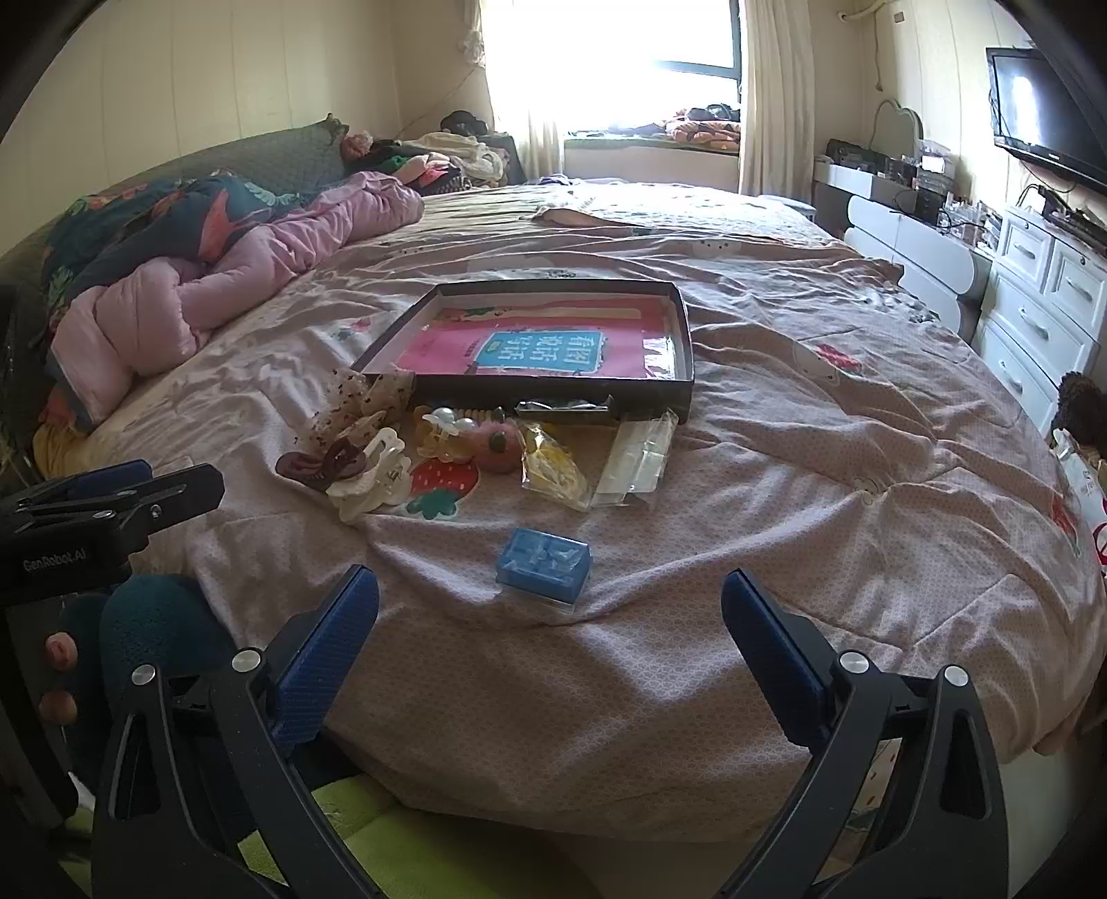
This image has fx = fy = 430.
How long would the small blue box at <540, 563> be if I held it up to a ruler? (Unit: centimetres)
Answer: 4.4 centimeters
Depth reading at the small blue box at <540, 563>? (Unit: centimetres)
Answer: 20.5 centimeters
